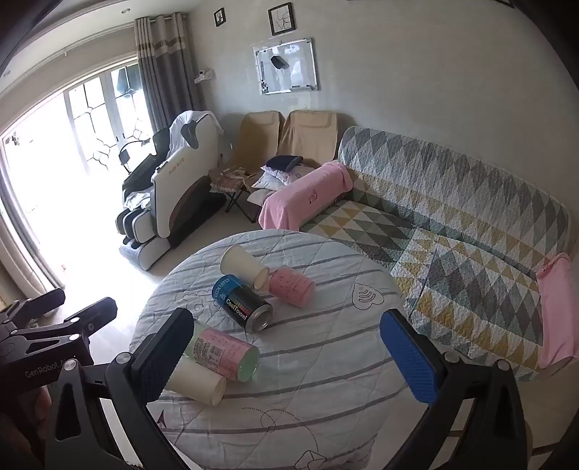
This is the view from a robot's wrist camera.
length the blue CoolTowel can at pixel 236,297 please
approximately 12.3 cm
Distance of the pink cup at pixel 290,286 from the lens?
approximately 38.9 cm
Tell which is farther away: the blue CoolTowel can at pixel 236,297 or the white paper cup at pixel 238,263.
the white paper cup
